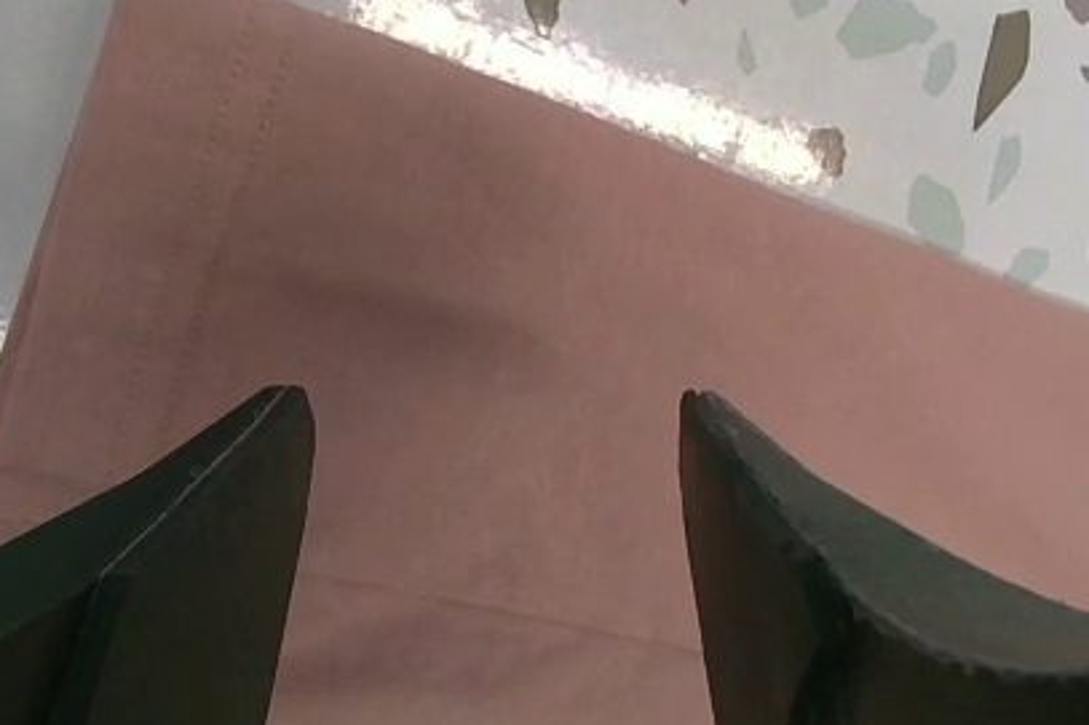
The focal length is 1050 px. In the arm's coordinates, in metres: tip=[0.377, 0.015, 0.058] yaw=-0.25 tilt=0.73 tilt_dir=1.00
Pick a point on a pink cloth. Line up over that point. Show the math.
Pink cloth: pixel (493, 279)
Spot straight below the gripper: (431, 330)
Offset right in the picture ≈ 0.012 m
Offset up in the picture ≈ 0.008 m
Picture right, in the arm's axes = (cos(yaw), sin(yaw)) = (cos(-0.25), sin(-0.25)) = (0.969, -0.247)
Picture up, in the arm's axes = (-sin(yaw), cos(yaw)) = (0.247, 0.969)
Move = offset right · picture right + offset up · picture up = 0.012 · (0.969, -0.247) + 0.008 · (0.247, 0.969) = (0.014, 0.005) m
New position = tip + move = (0.377, 0.015) + (0.014, 0.005) = (0.391, 0.020) m
Length of the move = √(0.014² + 0.005²) = 0.015 m
Lined up before moving (within 0.02 m)? 0.015 < 0.02, so yes
